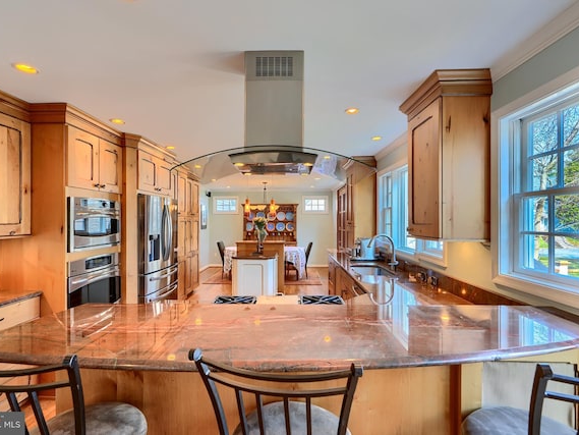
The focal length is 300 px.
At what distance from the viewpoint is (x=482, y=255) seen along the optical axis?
2.09 metres

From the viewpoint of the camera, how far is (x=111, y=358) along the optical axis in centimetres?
98

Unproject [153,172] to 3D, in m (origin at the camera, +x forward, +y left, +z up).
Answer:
(3.83, 1.77, 0.58)

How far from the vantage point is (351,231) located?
5.06m

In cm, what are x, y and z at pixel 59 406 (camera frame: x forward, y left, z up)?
(132, 104, -86)

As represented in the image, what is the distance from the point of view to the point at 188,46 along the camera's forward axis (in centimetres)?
163

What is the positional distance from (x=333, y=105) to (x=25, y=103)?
8.27 feet

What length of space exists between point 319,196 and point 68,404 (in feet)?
26.9

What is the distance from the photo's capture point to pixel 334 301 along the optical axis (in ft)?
6.79

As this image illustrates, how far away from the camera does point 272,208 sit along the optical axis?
8.00 meters

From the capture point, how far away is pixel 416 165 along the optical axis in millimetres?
2360

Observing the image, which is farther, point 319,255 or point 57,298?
point 319,255

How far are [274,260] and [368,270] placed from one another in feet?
5.60

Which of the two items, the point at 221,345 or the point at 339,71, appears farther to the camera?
the point at 339,71

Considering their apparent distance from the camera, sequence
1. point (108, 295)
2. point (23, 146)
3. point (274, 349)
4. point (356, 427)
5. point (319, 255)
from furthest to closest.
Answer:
point (319, 255), point (108, 295), point (23, 146), point (356, 427), point (274, 349)

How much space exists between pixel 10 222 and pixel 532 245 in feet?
12.0

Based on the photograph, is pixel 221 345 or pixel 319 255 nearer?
pixel 221 345

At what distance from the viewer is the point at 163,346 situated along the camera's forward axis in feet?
3.49

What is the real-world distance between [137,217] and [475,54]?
137 inches

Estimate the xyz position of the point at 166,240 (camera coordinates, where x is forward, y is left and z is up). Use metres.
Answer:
(4.07, 1.70, -0.32)

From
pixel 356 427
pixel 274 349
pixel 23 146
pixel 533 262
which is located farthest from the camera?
pixel 23 146

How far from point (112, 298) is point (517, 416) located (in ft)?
11.2

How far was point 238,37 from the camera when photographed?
1560 millimetres
